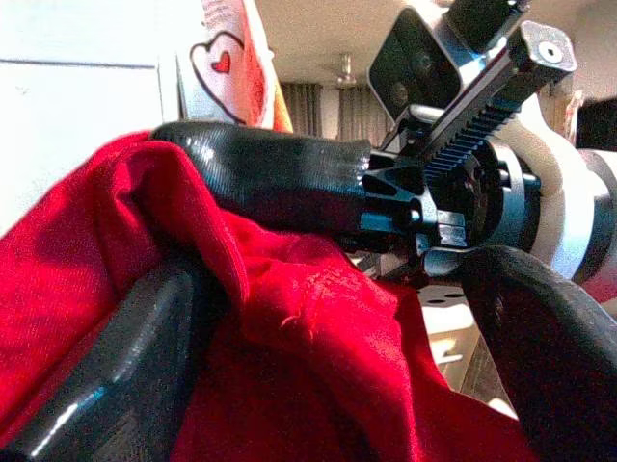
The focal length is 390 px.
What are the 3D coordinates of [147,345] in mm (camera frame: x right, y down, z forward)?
(-26, 18, 62)

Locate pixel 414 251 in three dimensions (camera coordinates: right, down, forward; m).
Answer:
(0.027, 0.006, 0.104)

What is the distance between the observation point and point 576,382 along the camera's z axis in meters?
0.06

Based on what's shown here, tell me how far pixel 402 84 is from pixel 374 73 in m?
0.02

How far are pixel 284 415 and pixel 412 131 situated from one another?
0.08 meters

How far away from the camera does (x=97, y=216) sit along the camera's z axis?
0.08 metres

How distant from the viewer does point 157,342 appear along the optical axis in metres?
0.06

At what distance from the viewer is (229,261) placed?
0.08 metres

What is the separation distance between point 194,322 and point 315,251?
0.108 ft

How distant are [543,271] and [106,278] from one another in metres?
0.09

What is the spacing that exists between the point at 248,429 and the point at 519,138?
113mm

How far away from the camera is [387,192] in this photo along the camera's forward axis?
0.10m

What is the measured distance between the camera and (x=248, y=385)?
8.5 cm

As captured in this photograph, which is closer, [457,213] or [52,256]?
[52,256]

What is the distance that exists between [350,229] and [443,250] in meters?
0.03

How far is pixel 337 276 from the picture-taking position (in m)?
0.09

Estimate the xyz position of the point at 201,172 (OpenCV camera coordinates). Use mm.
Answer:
(-25, -13, 88)

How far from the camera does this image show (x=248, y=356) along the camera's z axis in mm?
84

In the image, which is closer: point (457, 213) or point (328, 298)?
point (328, 298)

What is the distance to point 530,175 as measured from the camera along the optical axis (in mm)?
114

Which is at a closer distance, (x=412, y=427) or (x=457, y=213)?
(x=412, y=427)
